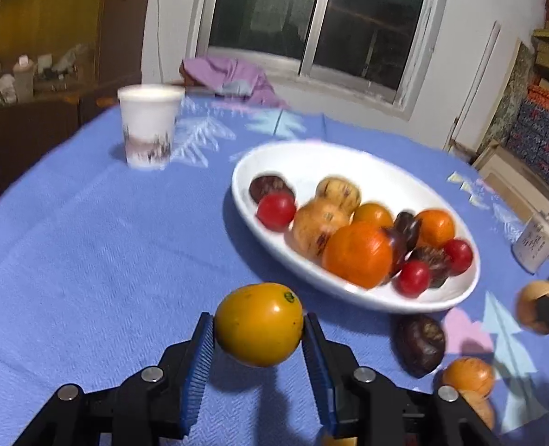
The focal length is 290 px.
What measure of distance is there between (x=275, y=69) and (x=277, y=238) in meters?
1.367

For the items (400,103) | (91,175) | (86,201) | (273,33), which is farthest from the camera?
(400,103)

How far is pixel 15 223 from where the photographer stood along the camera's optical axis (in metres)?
0.173

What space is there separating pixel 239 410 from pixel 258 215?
14.8 centimetres

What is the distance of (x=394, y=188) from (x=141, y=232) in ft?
0.974

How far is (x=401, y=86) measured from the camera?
133.5 cm

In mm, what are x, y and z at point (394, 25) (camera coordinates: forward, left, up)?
(1154, -651, 1066)

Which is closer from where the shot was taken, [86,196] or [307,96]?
[86,196]

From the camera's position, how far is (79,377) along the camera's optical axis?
11.0cm

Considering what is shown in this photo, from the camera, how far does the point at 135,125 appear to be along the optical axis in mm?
257

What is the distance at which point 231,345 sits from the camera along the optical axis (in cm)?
10.3

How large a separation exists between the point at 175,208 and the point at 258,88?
2.980 feet

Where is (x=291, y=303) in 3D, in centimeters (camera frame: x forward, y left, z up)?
(11.1, -0.7, -3.2)

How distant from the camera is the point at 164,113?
10.26 inches

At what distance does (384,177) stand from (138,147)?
297 mm

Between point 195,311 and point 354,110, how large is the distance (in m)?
1.404

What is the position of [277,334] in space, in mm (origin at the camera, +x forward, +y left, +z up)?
(102, -1, -42)

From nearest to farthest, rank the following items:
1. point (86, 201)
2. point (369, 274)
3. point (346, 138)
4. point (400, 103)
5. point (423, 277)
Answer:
point (369, 274) → point (423, 277) → point (86, 201) → point (346, 138) → point (400, 103)

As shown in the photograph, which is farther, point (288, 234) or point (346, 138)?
point (346, 138)

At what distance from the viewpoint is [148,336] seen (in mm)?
144

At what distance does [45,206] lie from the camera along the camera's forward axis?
0.660 feet

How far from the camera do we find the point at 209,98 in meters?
0.541

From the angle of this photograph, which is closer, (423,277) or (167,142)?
(423,277)
